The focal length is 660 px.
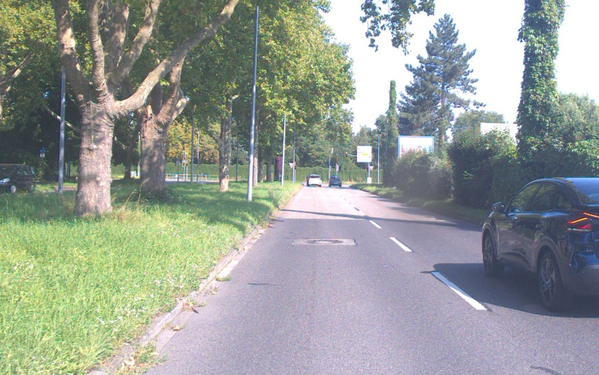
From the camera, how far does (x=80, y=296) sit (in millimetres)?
6244

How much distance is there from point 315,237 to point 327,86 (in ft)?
69.2

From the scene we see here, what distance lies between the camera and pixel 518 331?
6.51 meters

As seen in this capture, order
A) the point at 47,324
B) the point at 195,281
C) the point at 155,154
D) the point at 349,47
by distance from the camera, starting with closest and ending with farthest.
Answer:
the point at 47,324 → the point at 195,281 → the point at 155,154 → the point at 349,47

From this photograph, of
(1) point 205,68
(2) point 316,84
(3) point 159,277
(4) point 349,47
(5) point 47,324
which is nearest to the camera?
(5) point 47,324

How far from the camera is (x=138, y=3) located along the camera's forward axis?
1286 cm

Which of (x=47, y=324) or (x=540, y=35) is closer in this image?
(x=47, y=324)

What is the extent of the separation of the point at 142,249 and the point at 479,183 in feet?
62.8

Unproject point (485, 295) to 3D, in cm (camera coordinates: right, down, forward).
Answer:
(241, 134, 848)

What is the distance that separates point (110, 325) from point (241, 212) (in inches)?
529

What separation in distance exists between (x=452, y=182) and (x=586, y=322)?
2301cm

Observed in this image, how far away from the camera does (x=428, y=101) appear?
7310 centimetres

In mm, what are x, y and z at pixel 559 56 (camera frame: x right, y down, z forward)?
(7583, -3646, 18878)

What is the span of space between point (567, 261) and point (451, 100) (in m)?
65.7

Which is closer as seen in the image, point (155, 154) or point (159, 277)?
point (159, 277)

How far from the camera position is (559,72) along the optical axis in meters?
18.5

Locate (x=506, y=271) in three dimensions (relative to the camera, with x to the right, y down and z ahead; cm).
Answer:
(309, 120, 973)

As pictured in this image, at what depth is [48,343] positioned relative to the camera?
15.1 feet

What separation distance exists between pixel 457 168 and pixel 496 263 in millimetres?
19929

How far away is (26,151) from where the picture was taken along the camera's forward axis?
66.2 metres

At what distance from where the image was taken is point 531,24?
748 inches

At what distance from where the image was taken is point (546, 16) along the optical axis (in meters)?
18.4

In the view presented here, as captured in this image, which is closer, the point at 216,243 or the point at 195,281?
the point at 195,281
